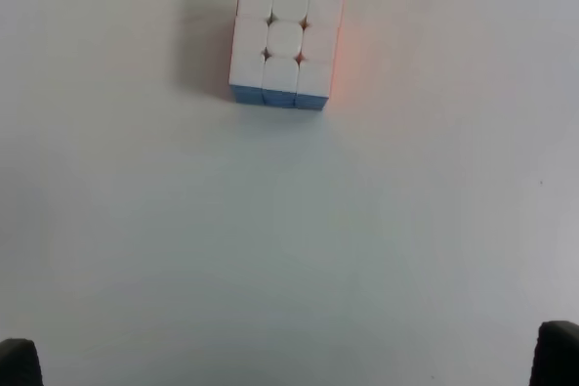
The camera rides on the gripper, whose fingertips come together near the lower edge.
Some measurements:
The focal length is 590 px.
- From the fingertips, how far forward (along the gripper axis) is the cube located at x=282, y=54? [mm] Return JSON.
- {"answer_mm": 233}
